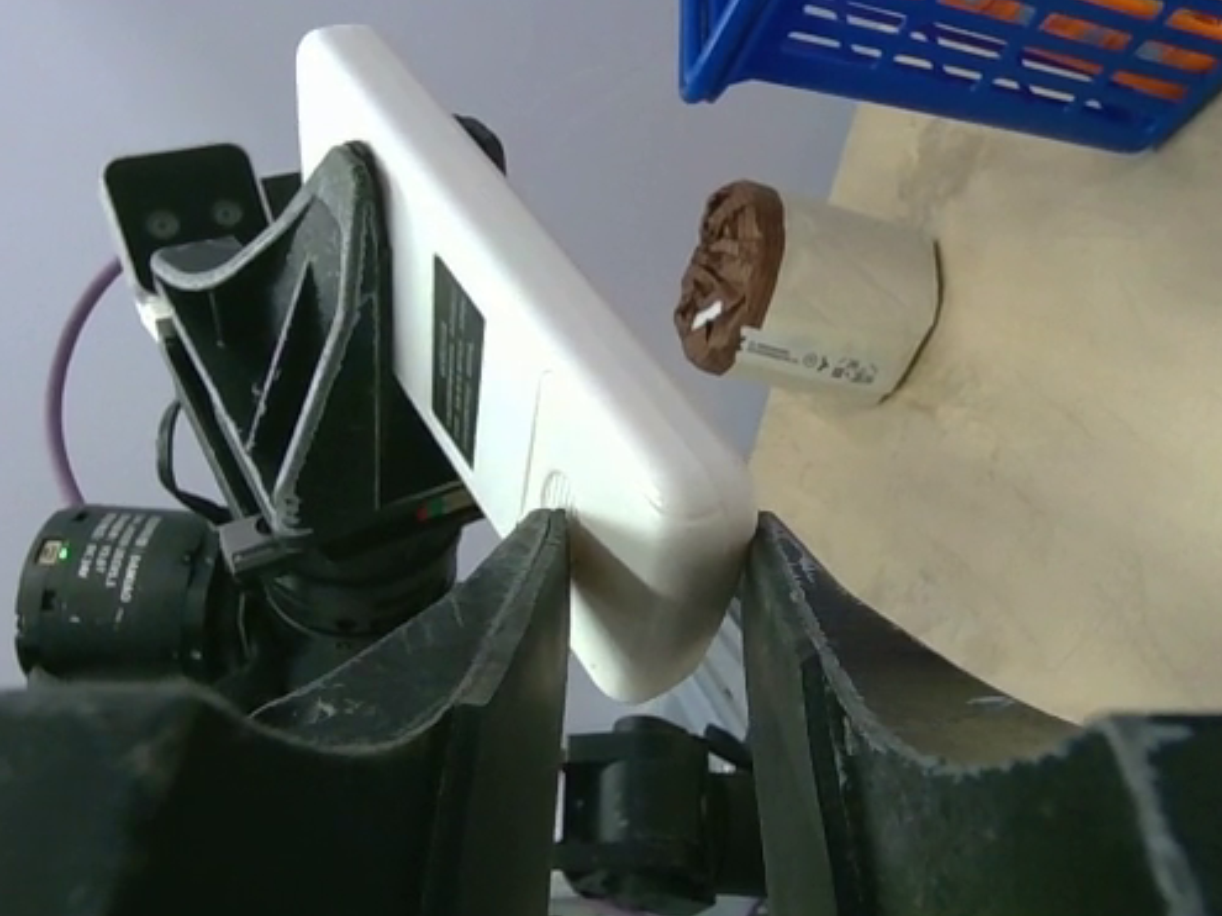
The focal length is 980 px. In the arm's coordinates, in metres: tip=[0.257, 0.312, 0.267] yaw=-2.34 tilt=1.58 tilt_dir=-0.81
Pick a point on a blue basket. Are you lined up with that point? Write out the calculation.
Blue basket: at (986, 43)
Going straight down, the gripper lands at: (659, 531)
Offset right in the image ≈ -0.004 m
Offset up in the image ≈ 0.260 m
Image right, in the arm's axes = (cos(yaw), sin(yaw)) = (cos(-2.34), sin(-2.34)) = (-0.696, -0.718)
Image up, in the arm's axes = (-sin(yaw), cos(yaw)) = (0.718, -0.696)
Move = offset right · image right + offset up · image up = -0.004 · (-0.696, -0.718) + 0.260 · (0.718, -0.696) = (0.189, -0.178) m
Goal = tip + move = (0.257, 0.312) + (0.189, -0.178) = (0.446, 0.134) m
Distance to move = √(0.189² + (-0.178)²) = 0.260 m
Lined up (within 0.02 m)? 0.260 ≥ 0.02, so no
